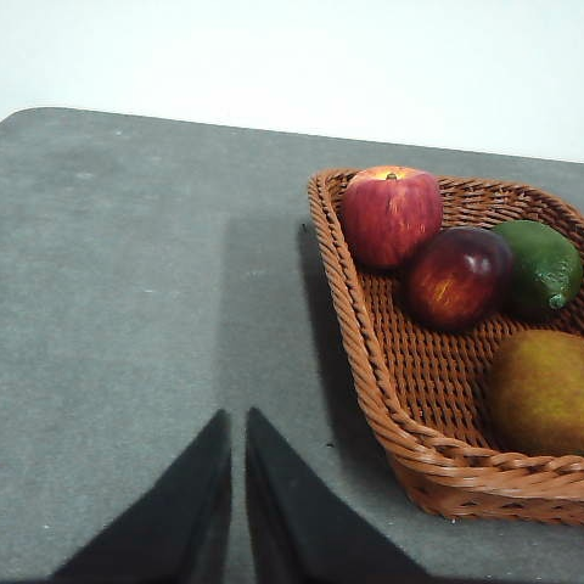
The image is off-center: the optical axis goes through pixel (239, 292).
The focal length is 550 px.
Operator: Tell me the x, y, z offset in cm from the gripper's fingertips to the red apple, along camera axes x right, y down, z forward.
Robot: [9.8, -8.0, 23.7]
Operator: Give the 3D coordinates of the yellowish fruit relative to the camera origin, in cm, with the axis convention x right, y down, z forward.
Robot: [14.2, 4.4, 25.0]
